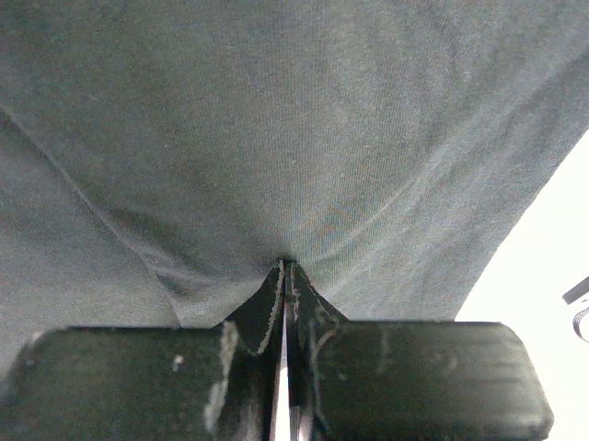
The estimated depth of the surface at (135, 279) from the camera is 143 millimetres.
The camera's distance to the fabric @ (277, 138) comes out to 103 millimetres.
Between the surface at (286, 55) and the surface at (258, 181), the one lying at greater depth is the surface at (258, 181).
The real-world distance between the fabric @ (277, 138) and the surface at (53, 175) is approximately 64 millimetres.
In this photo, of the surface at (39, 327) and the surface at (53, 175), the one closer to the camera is the surface at (53, 175).
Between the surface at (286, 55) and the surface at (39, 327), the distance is 146 millimetres.
